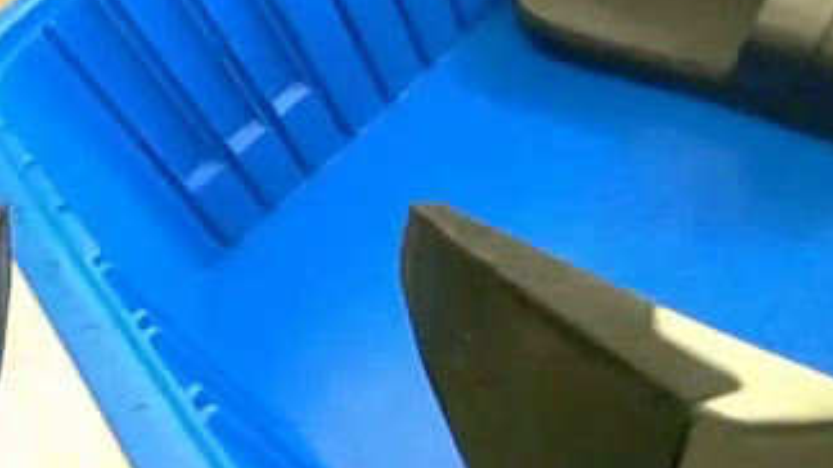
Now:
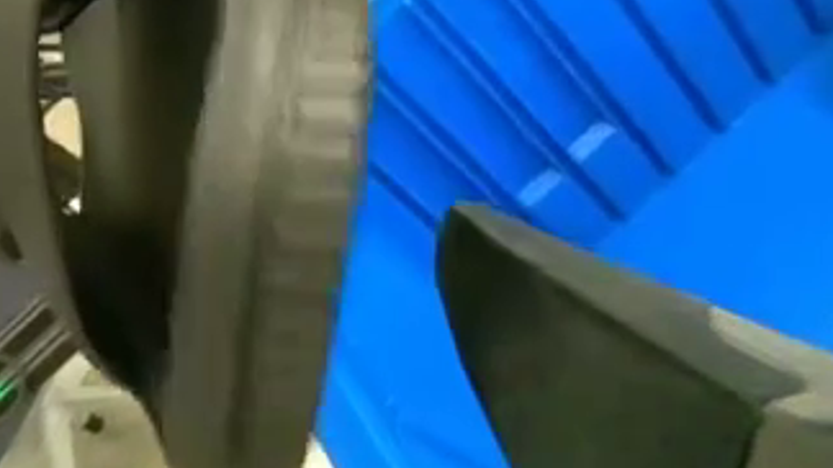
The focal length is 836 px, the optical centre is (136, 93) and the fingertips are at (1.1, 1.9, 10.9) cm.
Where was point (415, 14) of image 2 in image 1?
out of view
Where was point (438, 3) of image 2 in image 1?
out of view
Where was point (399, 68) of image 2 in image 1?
[135, 7]
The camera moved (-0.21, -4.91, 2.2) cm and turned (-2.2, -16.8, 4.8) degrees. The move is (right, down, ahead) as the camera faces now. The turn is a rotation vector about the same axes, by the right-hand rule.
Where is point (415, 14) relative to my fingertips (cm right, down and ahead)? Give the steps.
Match in image 1: out of view, so can't triangulate
Depth by eye: about 34.2 cm
Right of the camera = (x - centre x) * depth / focal length = (415 - 136) * 34.2 / 836 = 11.4 cm
Down from the camera = (y - centre y) * depth / focal length = (14 - 93) * 34.2 / 836 = -3.2 cm
Offset = (right, down, depth) - fingertips = (11.4, -3.2, 34.2) - (1.1, 1.9, 10.9) = (10.3, -5.1, 23.3) cm
Between the fingers? no
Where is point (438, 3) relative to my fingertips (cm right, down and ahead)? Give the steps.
Match in image 1: out of view, so can't triangulate
Depth by eye: about 34.4 cm
Right of the camera = (x - centre x) * depth / focal length = (438 - 136) * 34.4 / 836 = 12.4 cm
Down from the camera = (y - centre y) * depth / focal length = (3 - 93) * 34.4 / 836 = -3.7 cm
Offset = (right, down, depth) - fingertips = (12.4, -3.7, 34.4) - (1.1, 1.9, 10.9) = (11.3, -5.6, 23.5) cm
Between the fingers? no
